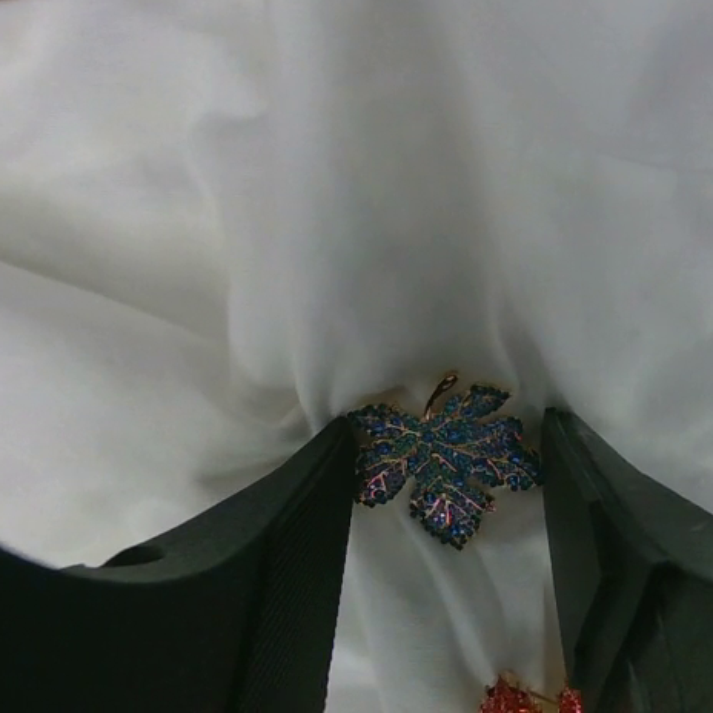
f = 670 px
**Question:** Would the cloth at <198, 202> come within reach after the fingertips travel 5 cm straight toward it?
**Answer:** No.

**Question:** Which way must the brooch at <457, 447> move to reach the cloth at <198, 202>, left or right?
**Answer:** Left.

